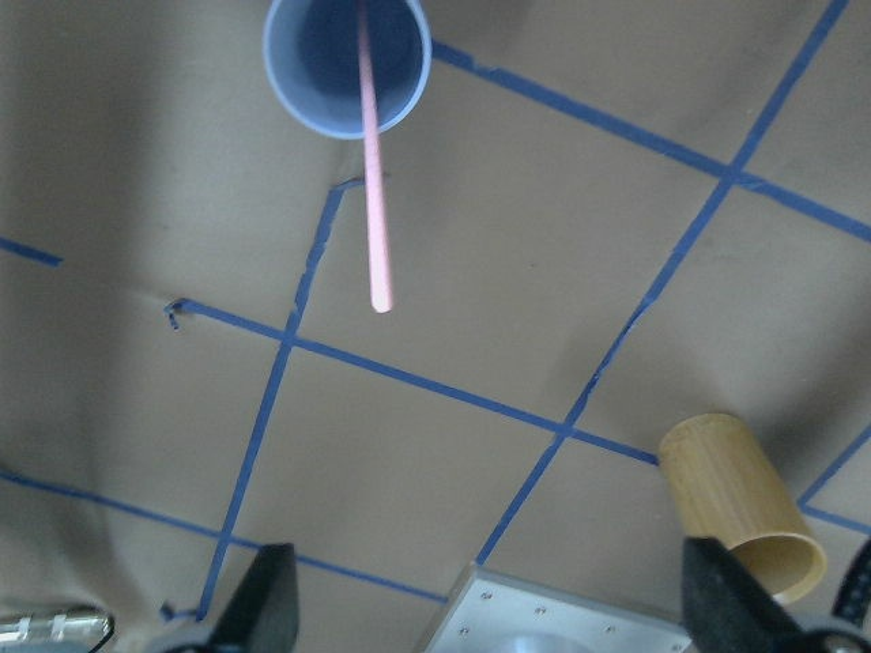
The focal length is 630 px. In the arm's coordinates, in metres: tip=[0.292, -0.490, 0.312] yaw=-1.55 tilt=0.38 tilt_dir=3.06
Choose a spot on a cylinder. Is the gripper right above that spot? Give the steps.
Cylinder: pixel (730, 495)
Going straight down, the gripper lands at: (474, 205)
Gap right in the picture ≈ 0.185 m
Gap up in the picture ≈ -0.190 m
Picture right, in the arm's axes = (cos(yaw), sin(yaw)) = (cos(-1.55), sin(-1.55)) = (0.021, -1.000)
Picture up, in the arm's axes = (-sin(yaw), cos(yaw)) = (1.000, 0.021)
Move = gap right · picture right + gap up · picture up = 0.185 · (0.021, -1.000) + (-0.190) · (1.000, 0.021) = (-0.186, -0.189) m
Target = tip + move = (0.292, -0.490) + (-0.186, -0.189) = (0.106, -0.679) m
Length of the move = √((-0.186)² + (-0.189)²) = 0.265 m
Lined up (within 0.02 m)? 0.265 ≥ 0.02, so no
